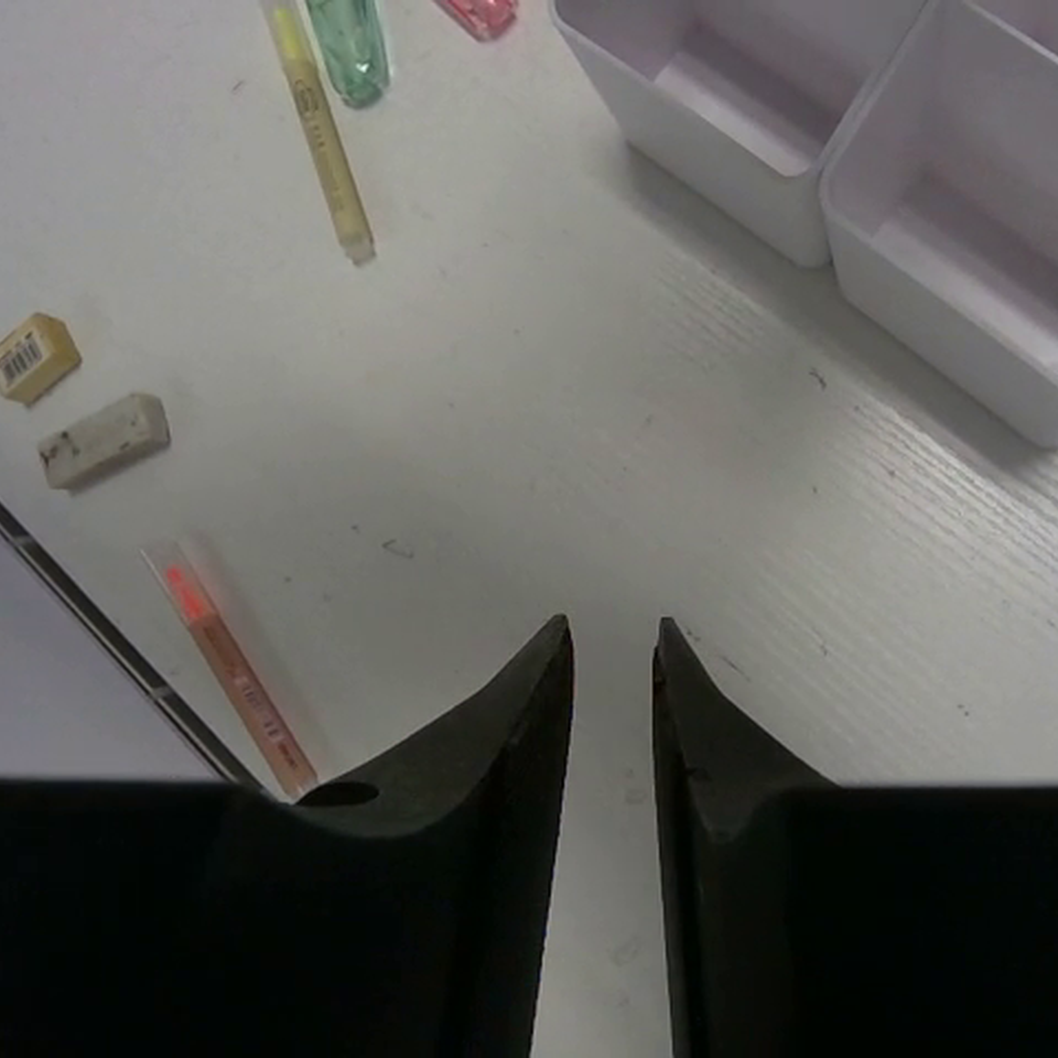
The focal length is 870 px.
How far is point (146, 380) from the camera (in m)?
0.351
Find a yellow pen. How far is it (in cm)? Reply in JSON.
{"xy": [287, 31], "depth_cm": 33.3}
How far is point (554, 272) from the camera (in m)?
0.308
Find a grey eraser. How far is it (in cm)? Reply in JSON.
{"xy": [126, 430], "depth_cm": 34.0}
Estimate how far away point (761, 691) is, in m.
0.284
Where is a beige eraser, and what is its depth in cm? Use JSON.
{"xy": [38, 353], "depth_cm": 35.1}
